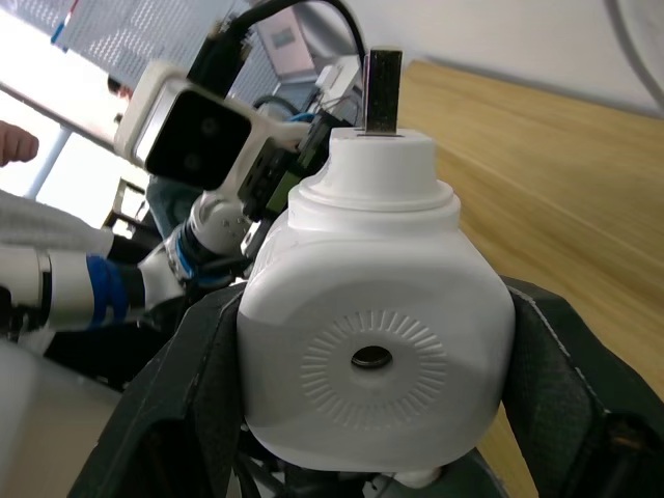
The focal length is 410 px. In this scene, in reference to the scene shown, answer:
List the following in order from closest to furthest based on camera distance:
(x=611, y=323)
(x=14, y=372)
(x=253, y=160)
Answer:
(x=253, y=160) → (x=14, y=372) → (x=611, y=323)

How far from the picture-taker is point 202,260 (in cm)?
33.6

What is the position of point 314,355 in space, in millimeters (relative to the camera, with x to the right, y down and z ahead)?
(-4, 21, 80)

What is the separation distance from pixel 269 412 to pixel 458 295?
4.6 centimetres

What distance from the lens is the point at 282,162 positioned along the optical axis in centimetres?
18.2

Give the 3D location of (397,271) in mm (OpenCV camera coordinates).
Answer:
(12, 4, 74)

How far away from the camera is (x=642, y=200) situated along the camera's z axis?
1.032ft

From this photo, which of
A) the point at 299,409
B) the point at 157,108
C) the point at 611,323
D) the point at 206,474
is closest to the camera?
the point at 206,474

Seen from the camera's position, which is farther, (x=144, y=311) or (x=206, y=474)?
(x=144, y=311)

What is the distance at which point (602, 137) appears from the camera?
1.192 feet

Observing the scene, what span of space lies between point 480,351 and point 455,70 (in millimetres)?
585

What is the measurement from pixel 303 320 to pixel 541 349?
44 mm

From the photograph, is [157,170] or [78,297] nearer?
[157,170]

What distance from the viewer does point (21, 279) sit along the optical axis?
291 mm

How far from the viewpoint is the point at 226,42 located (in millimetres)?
173

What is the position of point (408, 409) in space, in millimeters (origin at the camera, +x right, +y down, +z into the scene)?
(16, 34, 86)

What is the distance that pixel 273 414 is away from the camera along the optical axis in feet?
0.282

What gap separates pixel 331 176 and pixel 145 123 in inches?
4.84

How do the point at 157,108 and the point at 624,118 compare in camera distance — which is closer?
the point at 157,108

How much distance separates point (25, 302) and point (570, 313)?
1.129 feet

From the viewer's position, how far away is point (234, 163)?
19.6 cm

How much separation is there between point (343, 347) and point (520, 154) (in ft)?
1.358

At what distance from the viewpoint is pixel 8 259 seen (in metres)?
0.293
